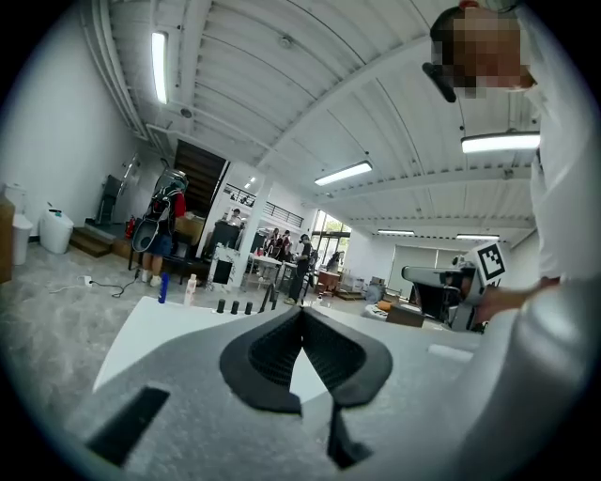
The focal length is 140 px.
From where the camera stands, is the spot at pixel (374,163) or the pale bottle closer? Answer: I'd say the pale bottle.
